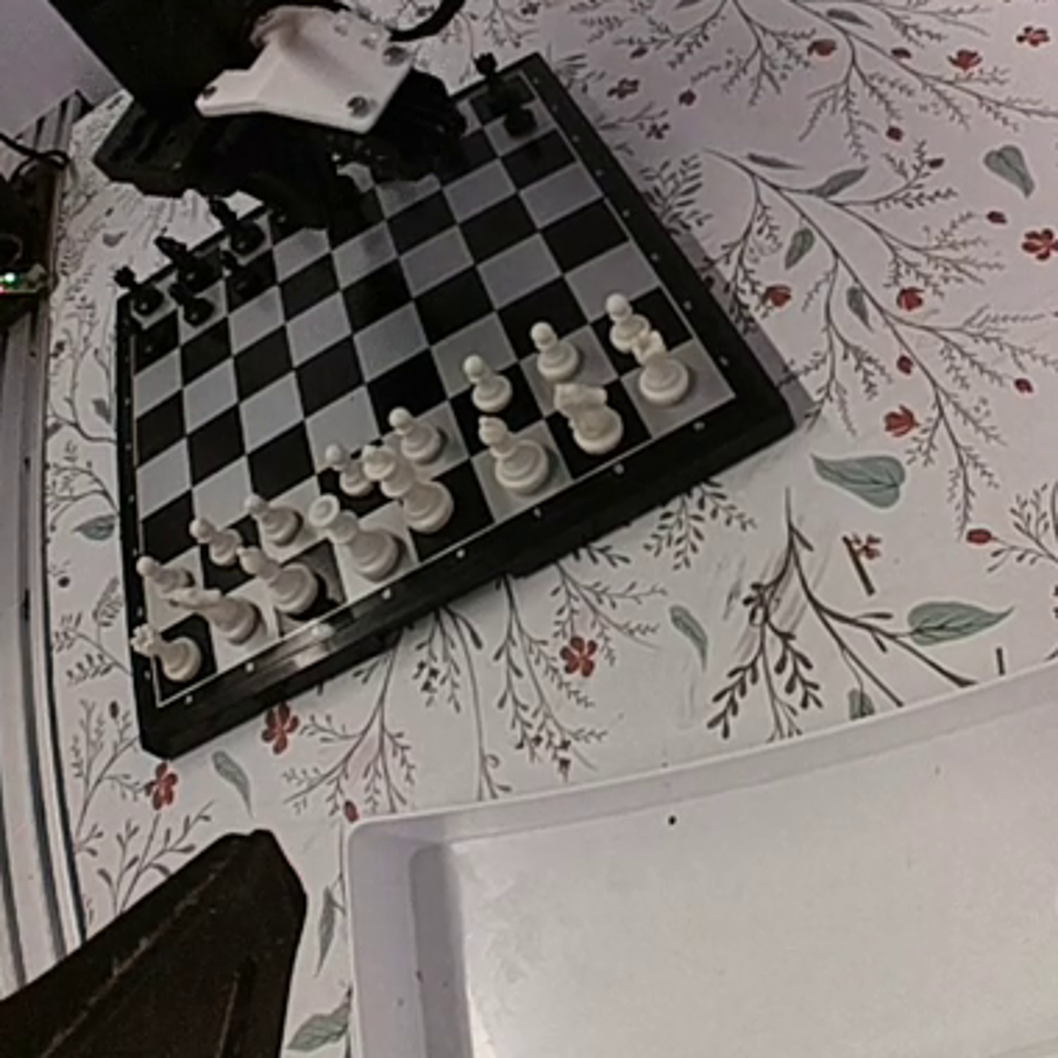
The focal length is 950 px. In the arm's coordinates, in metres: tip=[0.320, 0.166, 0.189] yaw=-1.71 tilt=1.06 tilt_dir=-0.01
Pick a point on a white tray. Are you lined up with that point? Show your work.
White tray: at (822, 906)
Spot straight below the gripper: (829, 940)
Gap right in the image: about -0.001 m
Gap up in the image: about 0.010 m
Image right, in the arm's axes = (cos(yaw), sin(yaw)) = (cos(-1.71), sin(-1.71)) = (-0.139, -0.990)
Image up, in the arm's axes = (-sin(yaw), cos(yaw)) = (0.990, -0.139)
Move = gap right * image right + gap up * image up = -0.001 * (-0.139, -0.990) + 0.010 * (0.990, -0.139) = (0.010, 0.000) m
Goal = tip + move = (0.320, 0.166) + (0.010, 0.000) = (0.330, 0.166) m
Length of the move = sqrt(0.010^2 + 0.000^2) = 0.010 m
Lined up (within 0.02 m)? 0.010 < 0.02, so yes
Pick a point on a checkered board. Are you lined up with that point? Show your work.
Checkered board: at (533, 224)
Spot straight below the gripper: (829, 940)
Gap right in the image: about -0.099 m
Gap up in the image: about 0.291 m
Image right, in the arm's axes = (cos(yaw), sin(yaw)) = (cos(-1.71), sin(-1.71)) = (-0.139, -0.990)
Image up, in the arm's axes = (-sin(yaw), cos(yaw)) = (0.990, -0.139)
Move = gap right * image right + gap up * image up = -0.099 * (-0.139, -0.990) + 0.291 * (0.990, -0.139) = (0.302, 0.058) m
Goal = tip + move = (0.320, 0.166) + (0.302, 0.058) = (0.622, 0.224) m
Length of the move = sqrt(0.302^2 + 0.058^2) = 0.308 m
Lined up (within 0.02 m)? 0.308 >= 0.02, so no
